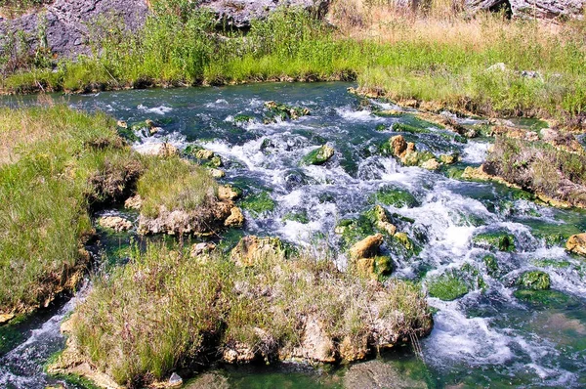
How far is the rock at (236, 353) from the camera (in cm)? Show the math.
Opposite edges: (222, 354), (256, 353)
Actual span: about 34.4 cm
Apparent span = sqrt((256 - 222)^2 + (354 - 353)^2) = 34 px
Focal length: about 500 px
Depth = focal length * actual span / apparent span = 500 * 34.4 / 34 = 505.9 cm
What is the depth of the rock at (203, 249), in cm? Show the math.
Opposite edges: (190, 251), (215, 247)
Actual span: about 34.8 cm
Apparent span = sqrt((215 - 190)^2 + (251 - 247)^2) = 25 px
Depth = focal length * actual span / apparent span = 500 * 34.8 / 25 = 696.0 cm
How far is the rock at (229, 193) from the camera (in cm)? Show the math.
Opposite edges: (217, 191), (240, 194)
Actual span: about 41.2 cm
Apparent span = sqrt((240 - 217)^2 + (194 - 191)^2) = 23 px
Depth = focal length * actual span / apparent span = 500 * 41.2 / 23 = 895.7 cm
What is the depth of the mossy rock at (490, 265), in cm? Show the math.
Opposite edges: (487, 254), (495, 276)
Actual span: about 32.3 cm
Apparent span = sqrt((495 - 487)^2 + (276 - 254)^2) = 23 px
Depth = focal length * actual span / apparent span = 500 * 32.3 / 23 = 702.2 cm
